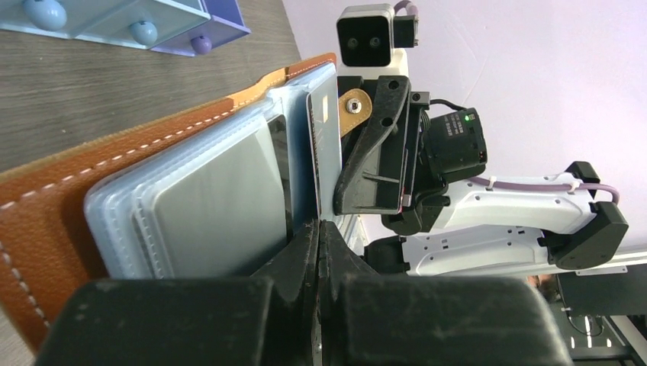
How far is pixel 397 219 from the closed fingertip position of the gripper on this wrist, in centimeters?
22.9

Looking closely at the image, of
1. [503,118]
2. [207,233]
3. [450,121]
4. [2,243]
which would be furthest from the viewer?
[503,118]

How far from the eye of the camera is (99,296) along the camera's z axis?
0.03 meters

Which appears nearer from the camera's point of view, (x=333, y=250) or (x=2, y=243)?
(x=2, y=243)

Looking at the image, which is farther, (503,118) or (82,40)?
(503,118)

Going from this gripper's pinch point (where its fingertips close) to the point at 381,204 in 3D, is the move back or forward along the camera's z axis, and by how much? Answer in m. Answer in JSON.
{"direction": "forward", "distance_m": 0.078}

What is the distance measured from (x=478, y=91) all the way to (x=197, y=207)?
2.487 ft

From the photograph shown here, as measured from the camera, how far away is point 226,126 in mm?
92

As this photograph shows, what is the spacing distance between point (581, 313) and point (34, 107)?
1.13 m

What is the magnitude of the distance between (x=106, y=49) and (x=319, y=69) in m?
0.22

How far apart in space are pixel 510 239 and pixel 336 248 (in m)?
0.44

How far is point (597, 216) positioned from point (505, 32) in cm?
45.4

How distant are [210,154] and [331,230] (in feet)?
0.18

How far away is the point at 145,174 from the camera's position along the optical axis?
68 millimetres

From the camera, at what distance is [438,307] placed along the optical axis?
0.105 feet

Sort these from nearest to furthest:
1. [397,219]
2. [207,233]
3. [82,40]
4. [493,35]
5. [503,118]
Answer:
[207,233]
[82,40]
[397,219]
[493,35]
[503,118]

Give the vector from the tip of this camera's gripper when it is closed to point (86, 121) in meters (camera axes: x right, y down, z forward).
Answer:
(-0.171, -0.064, 0.090)

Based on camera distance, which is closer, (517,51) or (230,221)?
(230,221)

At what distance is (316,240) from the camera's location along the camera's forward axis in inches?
4.44

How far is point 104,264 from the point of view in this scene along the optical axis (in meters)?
0.07

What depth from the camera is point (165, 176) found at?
6.9 cm

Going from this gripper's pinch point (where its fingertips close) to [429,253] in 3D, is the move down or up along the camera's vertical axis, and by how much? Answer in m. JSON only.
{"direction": "down", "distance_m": 0.089}

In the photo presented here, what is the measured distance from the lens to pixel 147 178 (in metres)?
0.07

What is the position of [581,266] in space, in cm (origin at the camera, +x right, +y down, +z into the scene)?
(34.3, 11.1, 43.4)

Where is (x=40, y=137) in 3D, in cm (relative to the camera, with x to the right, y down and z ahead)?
(-18.1, -2.9, 20.8)

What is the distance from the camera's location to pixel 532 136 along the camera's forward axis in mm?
720

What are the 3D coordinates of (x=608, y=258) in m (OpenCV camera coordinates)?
(0.365, 0.097, 0.417)
